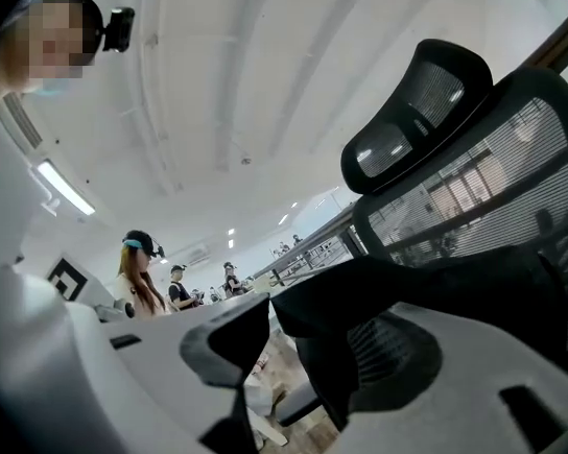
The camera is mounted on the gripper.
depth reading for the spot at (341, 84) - 8.2 ft.
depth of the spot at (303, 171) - 15.4 ft.
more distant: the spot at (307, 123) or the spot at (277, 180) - The spot at (277, 180).
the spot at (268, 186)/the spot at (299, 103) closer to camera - The spot at (299, 103).
